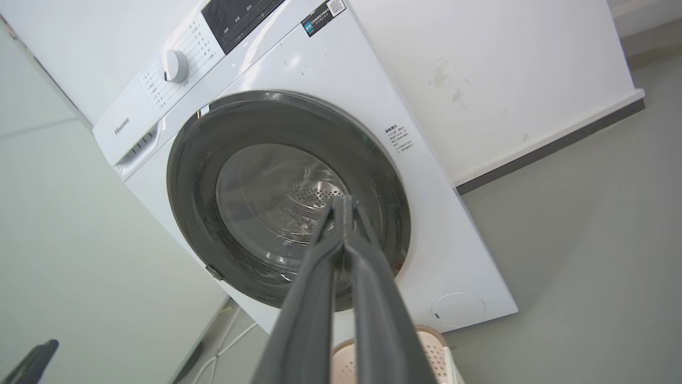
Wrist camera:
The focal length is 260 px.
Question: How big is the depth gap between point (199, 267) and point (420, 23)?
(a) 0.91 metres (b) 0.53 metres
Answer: (b)

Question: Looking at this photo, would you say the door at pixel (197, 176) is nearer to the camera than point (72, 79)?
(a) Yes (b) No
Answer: (a)

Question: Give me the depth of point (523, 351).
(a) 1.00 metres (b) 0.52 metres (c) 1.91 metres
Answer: (b)

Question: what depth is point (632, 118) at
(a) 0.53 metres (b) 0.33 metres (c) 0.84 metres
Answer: (c)

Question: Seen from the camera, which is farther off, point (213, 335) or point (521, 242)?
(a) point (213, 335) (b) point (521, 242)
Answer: (a)

